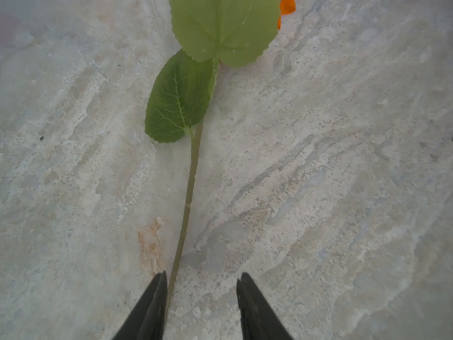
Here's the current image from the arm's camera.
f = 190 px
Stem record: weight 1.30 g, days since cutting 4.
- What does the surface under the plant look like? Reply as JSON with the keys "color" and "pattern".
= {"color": "grey", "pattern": "mottled, stone-like streaks"}
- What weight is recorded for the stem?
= 1.30 g
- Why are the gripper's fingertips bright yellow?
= They're not yellow; they're dark, nearly black.
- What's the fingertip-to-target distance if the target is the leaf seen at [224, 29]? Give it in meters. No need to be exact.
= 0.15
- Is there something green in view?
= Yes, there are green leaves on a stem.
